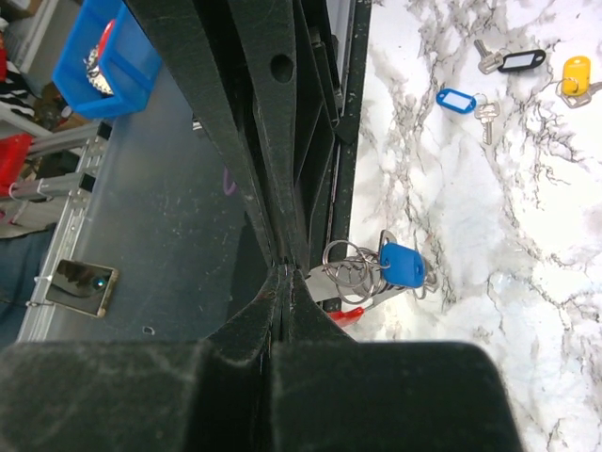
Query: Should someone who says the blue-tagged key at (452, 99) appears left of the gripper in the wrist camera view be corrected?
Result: yes
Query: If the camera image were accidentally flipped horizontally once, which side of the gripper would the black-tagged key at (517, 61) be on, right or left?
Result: left
